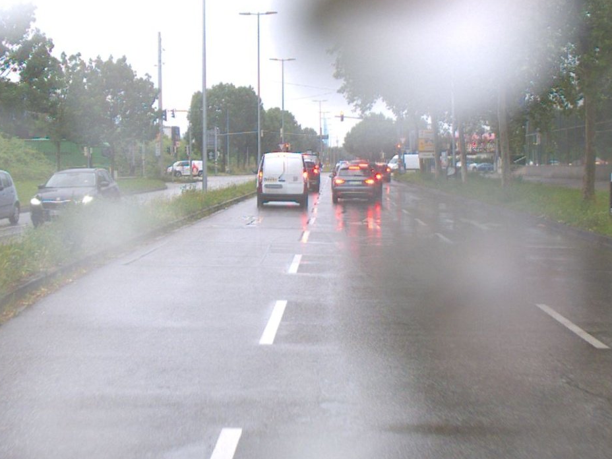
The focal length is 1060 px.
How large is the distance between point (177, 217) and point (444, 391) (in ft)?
60.2

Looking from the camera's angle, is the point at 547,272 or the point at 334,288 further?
the point at 547,272

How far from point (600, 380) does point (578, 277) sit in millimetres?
7337

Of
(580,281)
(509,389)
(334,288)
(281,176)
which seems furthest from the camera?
(281,176)

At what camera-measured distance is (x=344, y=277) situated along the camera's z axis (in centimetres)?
1461

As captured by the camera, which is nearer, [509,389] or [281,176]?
[509,389]

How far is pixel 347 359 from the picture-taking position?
339 inches

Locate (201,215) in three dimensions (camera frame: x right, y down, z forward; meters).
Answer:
(-2.81, -0.35, 28.68)

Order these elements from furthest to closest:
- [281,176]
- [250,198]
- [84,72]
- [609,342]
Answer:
[84,72]
[250,198]
[281,176]
[609,342]

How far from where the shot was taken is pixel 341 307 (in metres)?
11.8

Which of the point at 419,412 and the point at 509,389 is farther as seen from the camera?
the point at 509,389

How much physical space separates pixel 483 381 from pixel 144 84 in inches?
2766

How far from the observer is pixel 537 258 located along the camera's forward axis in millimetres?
17913

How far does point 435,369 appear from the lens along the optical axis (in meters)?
8.28

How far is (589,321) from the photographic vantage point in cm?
1091

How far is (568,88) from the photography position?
138 feet

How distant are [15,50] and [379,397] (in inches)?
1623

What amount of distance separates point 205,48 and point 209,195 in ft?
17.8

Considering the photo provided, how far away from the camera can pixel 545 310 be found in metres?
11.5

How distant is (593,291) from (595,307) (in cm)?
159

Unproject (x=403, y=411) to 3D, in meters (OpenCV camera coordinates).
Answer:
(0.62, 1.11, 6.93)

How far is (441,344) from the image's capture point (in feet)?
30.7

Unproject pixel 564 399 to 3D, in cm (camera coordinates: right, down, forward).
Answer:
(173, 109, 728)
